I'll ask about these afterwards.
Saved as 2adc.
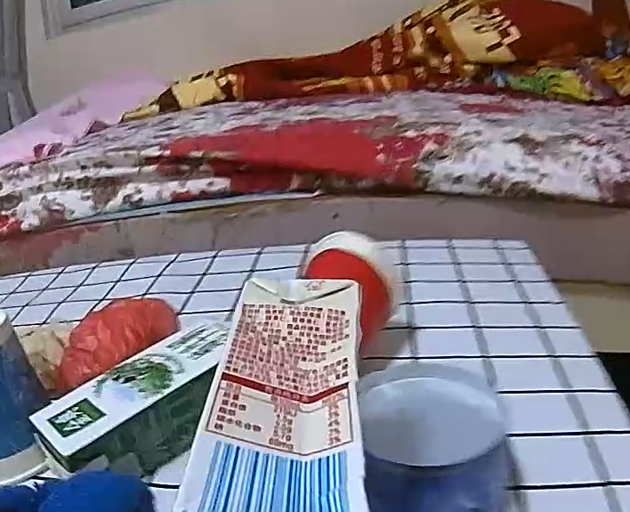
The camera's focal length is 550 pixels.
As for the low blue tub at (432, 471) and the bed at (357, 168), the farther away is the bed.
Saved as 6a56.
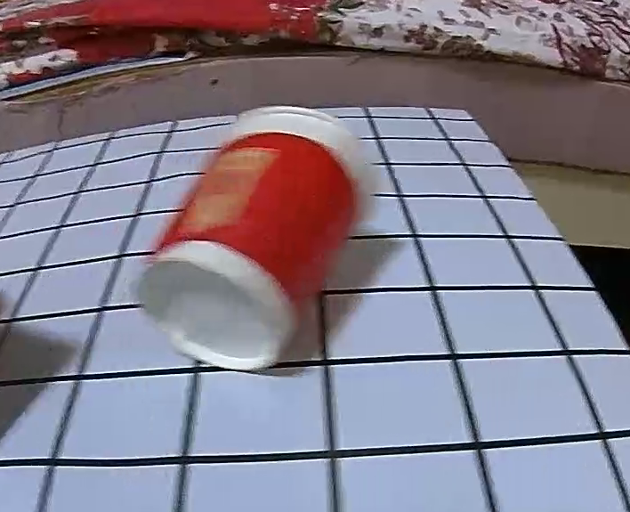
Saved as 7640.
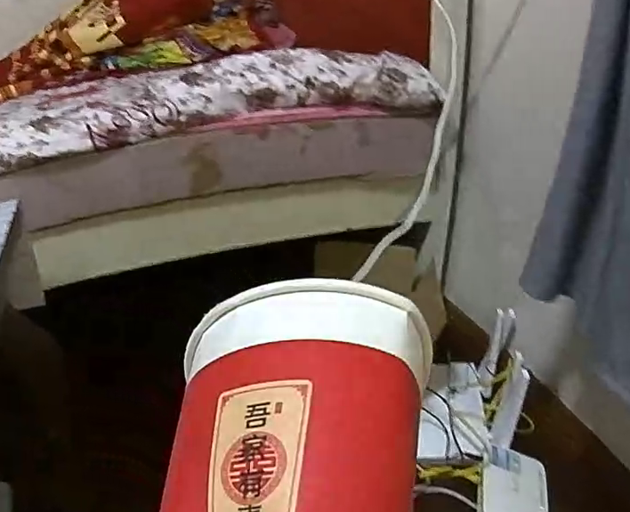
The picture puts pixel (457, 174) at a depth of 101.8 cm.
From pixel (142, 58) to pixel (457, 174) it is 89.6 cm.
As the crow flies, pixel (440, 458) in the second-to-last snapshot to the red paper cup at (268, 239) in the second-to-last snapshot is 8.3 cm.
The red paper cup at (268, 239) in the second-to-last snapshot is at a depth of 16.4 cm.
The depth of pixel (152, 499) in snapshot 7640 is 71.5 cm.
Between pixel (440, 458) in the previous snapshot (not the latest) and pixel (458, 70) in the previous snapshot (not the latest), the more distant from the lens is pixel (458, 70) in the previous snapshot (not the latest).
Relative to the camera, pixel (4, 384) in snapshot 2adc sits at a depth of 25.1 cm.
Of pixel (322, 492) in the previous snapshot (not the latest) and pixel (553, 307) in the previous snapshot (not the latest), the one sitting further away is pixel (553, 307) in the previous snapshot (not the latest).
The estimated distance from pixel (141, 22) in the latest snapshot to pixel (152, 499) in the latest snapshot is 121.9 cm.
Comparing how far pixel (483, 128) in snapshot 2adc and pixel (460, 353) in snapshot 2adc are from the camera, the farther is pixel (483, 128) in snapshot 2adc.
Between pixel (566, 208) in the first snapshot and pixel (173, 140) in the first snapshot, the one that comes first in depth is pixel (566, 208) in the first snapshot.
